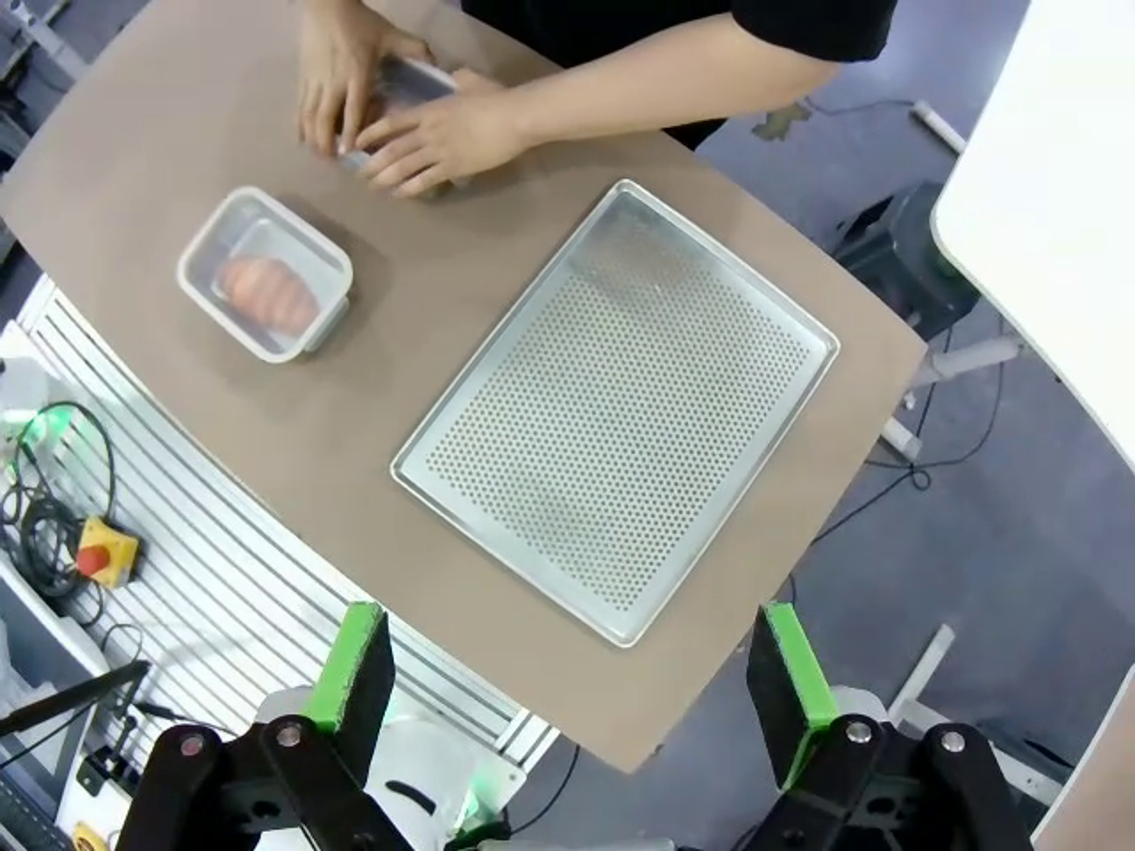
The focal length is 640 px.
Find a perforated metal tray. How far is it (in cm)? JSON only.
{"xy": [619, 413], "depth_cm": 65.3}
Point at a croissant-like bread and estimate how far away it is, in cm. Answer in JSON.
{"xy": [268, 286], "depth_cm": 60.5}
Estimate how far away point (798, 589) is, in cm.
153.2
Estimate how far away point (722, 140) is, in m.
1.624
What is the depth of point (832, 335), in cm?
65.9
